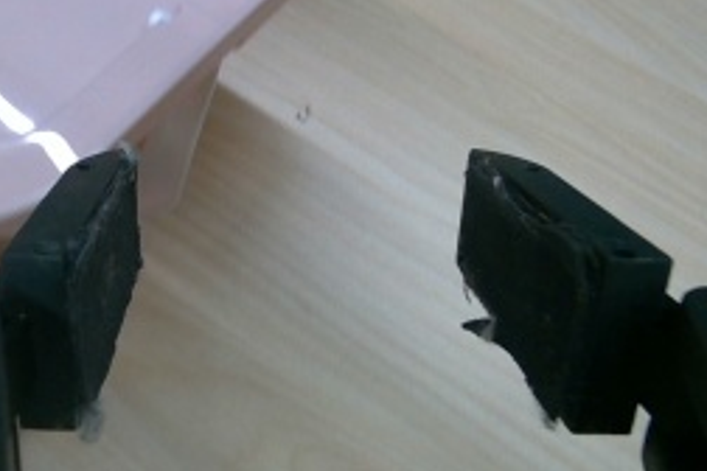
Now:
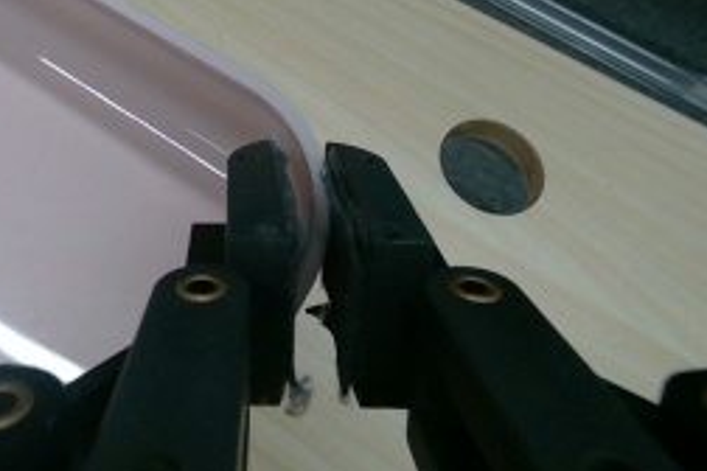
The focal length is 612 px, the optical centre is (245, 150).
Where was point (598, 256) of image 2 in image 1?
[645, 29]
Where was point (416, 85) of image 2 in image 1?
out of view
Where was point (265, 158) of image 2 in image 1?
on the gripper
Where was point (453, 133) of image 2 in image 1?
out of view
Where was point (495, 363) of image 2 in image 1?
on the gripper
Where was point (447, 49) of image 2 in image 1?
out of view
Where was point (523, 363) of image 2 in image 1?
on the gripper
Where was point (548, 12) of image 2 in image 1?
out of view
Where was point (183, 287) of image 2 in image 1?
on the gripper
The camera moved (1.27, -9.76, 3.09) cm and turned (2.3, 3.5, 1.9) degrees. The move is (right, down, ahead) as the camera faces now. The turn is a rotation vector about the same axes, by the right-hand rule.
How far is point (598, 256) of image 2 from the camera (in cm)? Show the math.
In image 1: (645, 29)
Lens distortion: small
Corrected for the turn = (645, 29) rotated by (-2.3, -3.5, -1.9) degrees = (587, 46)
Parallax in y = 46 - 256 = -210 px
Pixels from centre = 46 - 150 = -104 px
Depth = (focal length * move down - pixels from centre * move ahead) / parallax = (612 * (-9.76) - (-104) * 3.09) / (-210) = (-5973.12 - (-321.36)) / (-210) = -5651.76 / (-210) = 26.9 cm
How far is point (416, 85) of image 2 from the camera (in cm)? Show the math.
In image 1: out of view, so can't triangulate
Depth ~ 29.9 cm
